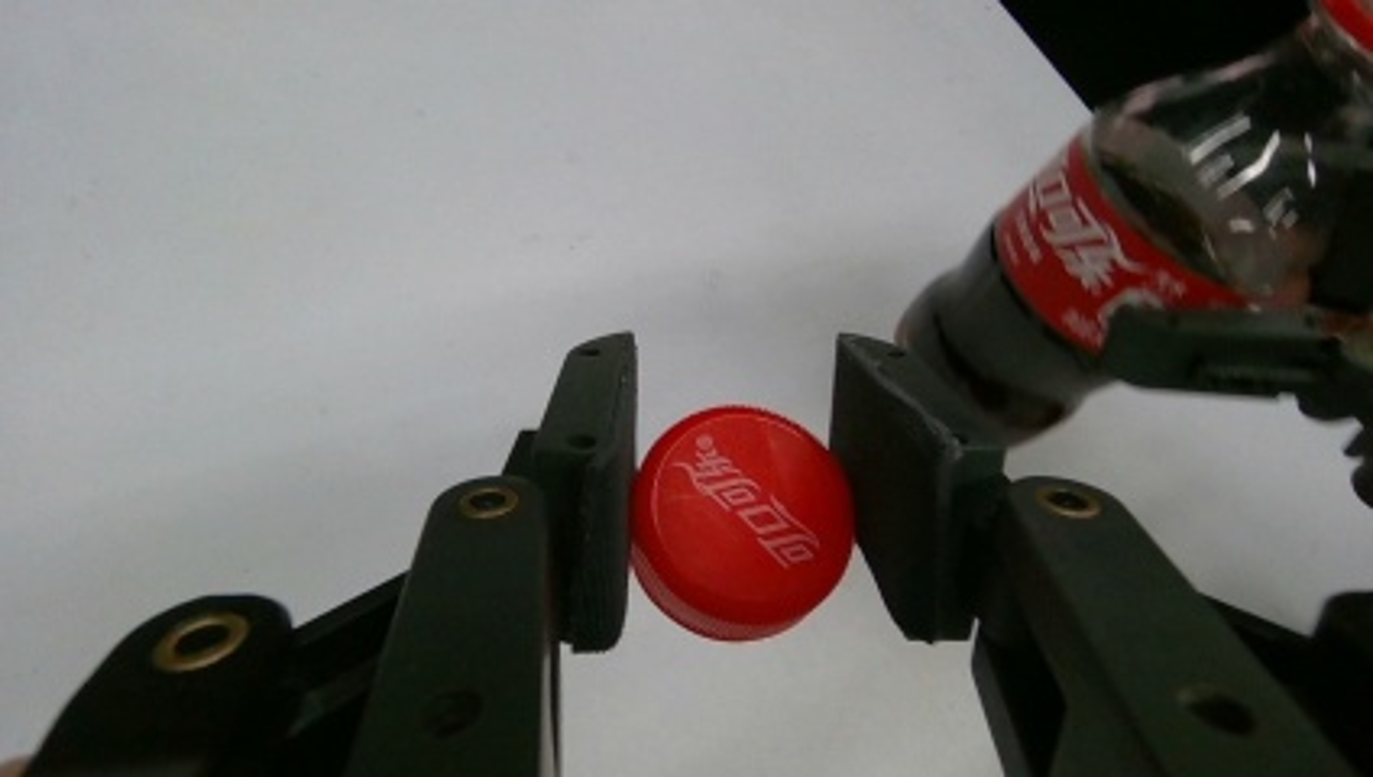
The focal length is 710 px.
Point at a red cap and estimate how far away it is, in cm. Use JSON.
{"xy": [739, 487], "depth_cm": 9.0}
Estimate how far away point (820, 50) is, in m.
0.41
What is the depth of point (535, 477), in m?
0.08
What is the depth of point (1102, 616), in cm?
5.7
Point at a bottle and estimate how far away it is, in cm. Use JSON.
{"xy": [1183, 215], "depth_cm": 16.2}
